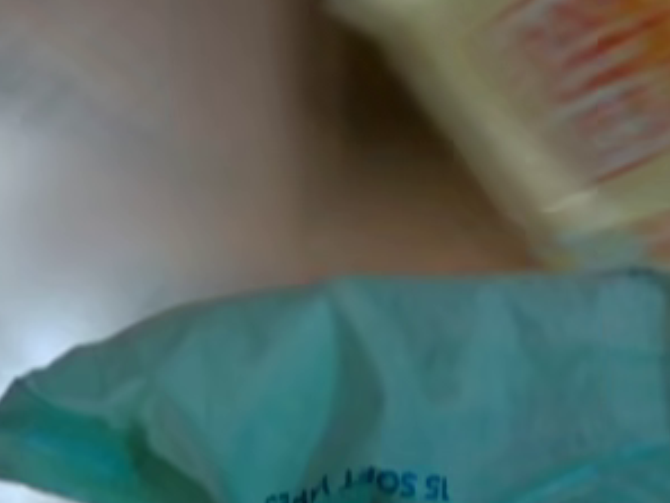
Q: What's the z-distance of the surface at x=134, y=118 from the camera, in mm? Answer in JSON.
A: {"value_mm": 160}
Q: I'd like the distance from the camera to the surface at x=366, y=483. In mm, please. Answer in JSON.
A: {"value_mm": 79}
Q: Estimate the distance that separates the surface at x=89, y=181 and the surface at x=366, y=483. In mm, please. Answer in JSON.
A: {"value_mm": 110}
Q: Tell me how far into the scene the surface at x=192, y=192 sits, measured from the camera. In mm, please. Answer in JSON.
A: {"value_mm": 167}
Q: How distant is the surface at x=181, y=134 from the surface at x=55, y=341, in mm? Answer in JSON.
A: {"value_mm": 60}
